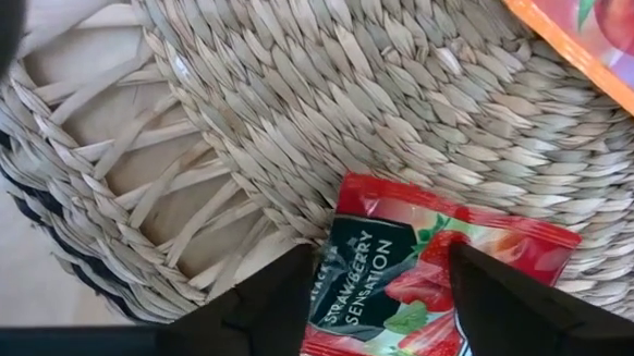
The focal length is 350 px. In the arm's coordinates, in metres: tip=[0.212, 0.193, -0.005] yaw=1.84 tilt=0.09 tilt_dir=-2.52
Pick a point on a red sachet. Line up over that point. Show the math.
Red sachet: pixel (380, 271)
Going straight down, the gripper lands at: (383, 260)
Error right in the picture ≈ -0.001 m
Error up in the picture ≈ 0.002 m
Picture right, in the arm's axes = (cos(yaw), sin(yaw)) = (cos(1.84), sin(1.84)) = (-0.266, 0.964)
Picture up, in the arm's axes = (-sin(yaw), cos(yaw)) = (-0.964, -0.266)
Move = error right × picture right + error up × picture up = -0.001 × (-0.266, 0.964) + 0.002 × (-0.964, -0.266) = (-0.002, -0.001) m
Target = tip + move = (0.212, 0.193) + (-0.002, -0.001) = (0.210, 0.192) m
Distance to move = √((-0.002)² + (-0.001)²) = 0.002 m
Lined up to begin with (within 0.02 m)? 0.002 < 0.02, so yes
